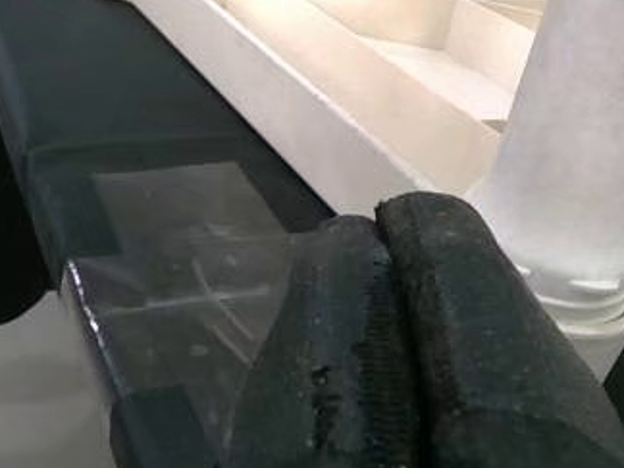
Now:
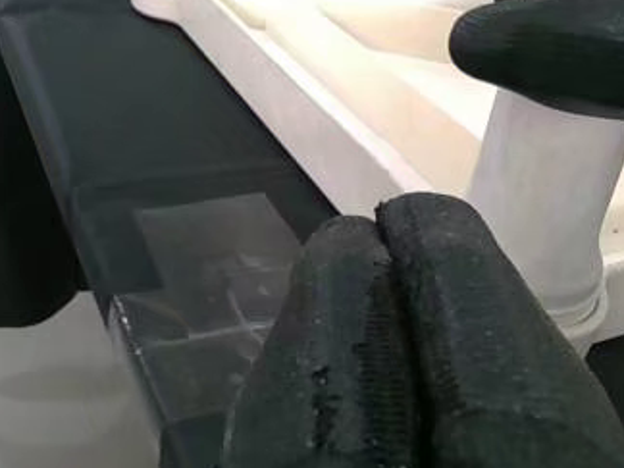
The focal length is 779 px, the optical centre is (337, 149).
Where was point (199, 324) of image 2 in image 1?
[159, 293]
